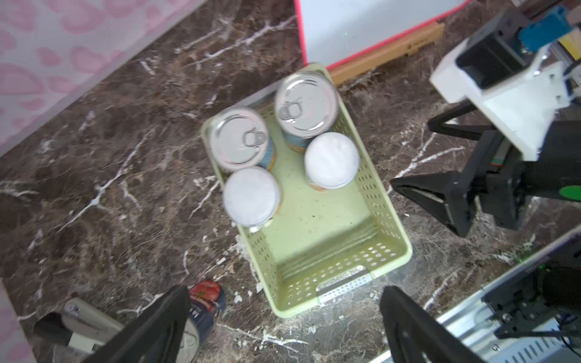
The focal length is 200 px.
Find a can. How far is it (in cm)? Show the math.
Pixel: (305, 97)
Opposite edges: (281, 127), (330, 82)
Size in pixels = √((330 − 281)² + (127 − 82)²) = 67 px
Actual size ≈ 8.4 cm
Depth = focal length × actual size / size in pixels = 200 × 8.4 / 67 = 25.1 cm
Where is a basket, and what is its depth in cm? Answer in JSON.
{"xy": [333, 241], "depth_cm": 36.3}
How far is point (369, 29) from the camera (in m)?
0.28
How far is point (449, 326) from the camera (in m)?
0.34
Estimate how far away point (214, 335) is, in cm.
37.5
